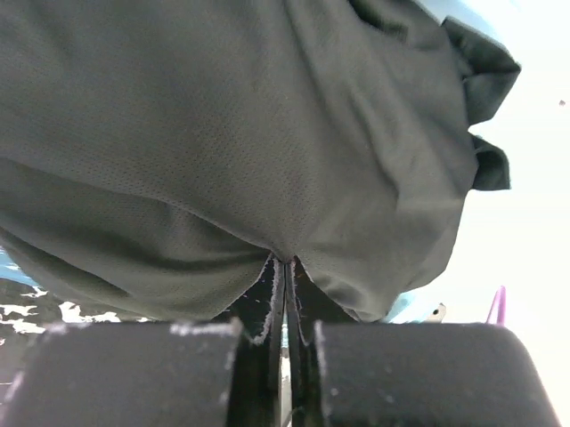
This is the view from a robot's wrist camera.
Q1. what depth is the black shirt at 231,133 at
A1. ~14.1 centimeters

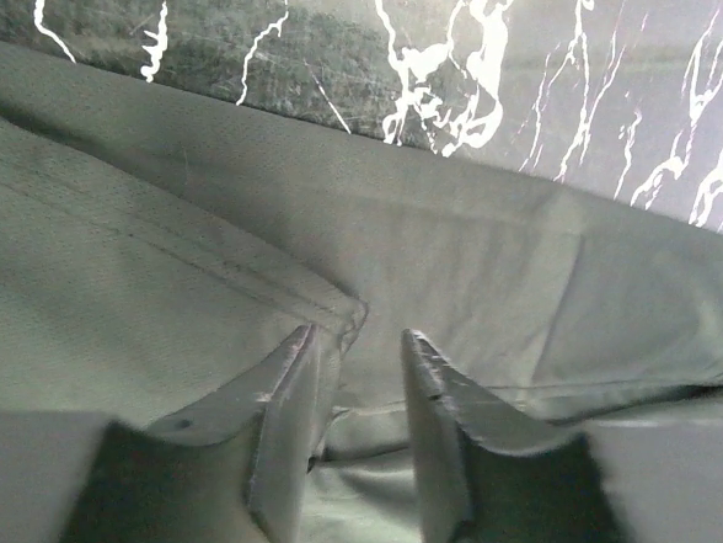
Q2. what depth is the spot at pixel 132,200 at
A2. ~14.3 centimeters

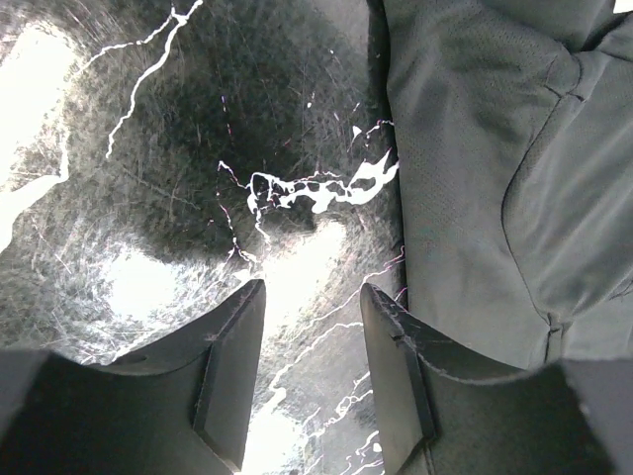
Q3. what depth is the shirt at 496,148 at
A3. ~18.1 centimeters

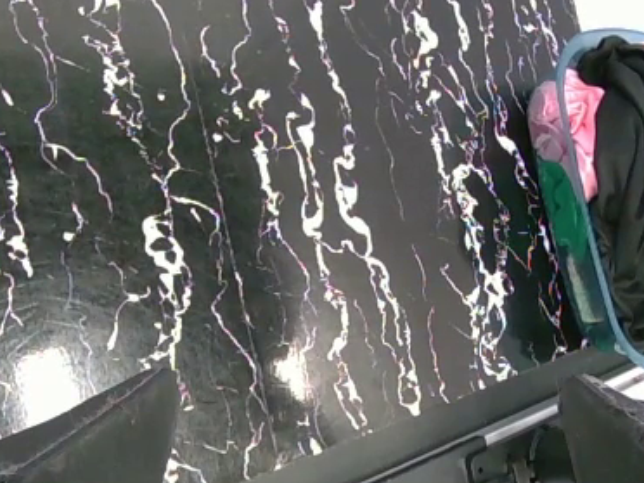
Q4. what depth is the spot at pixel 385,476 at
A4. ~55.1 centimeters

